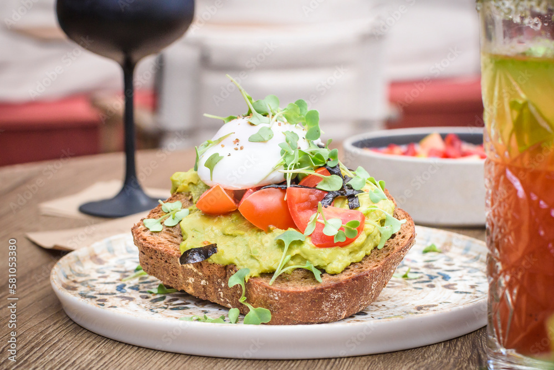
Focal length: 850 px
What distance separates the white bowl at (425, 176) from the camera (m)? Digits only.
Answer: 0.548
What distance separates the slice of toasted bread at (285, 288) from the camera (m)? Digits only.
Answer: 0.390
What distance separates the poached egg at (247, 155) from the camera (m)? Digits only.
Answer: 0.425
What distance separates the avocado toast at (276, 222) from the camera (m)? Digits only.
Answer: 0.410
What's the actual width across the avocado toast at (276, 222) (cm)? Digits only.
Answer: 12.8
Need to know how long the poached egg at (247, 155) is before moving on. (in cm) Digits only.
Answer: 5.8
